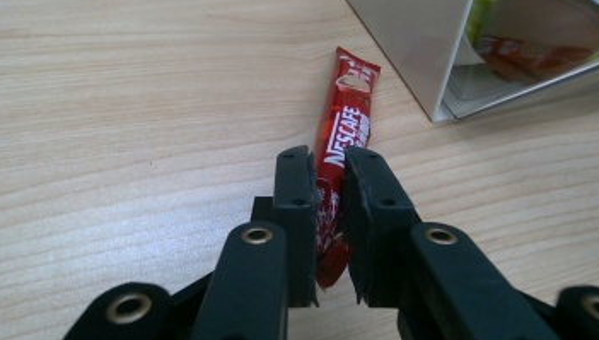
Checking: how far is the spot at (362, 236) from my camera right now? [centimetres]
8.1 centimetres

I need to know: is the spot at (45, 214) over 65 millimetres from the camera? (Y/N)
Y

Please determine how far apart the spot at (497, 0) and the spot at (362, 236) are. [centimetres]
12.8 centimetres

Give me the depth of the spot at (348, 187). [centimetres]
9.6 centimetres

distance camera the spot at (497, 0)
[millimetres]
150 millimetres

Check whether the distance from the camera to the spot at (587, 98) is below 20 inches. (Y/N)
Y

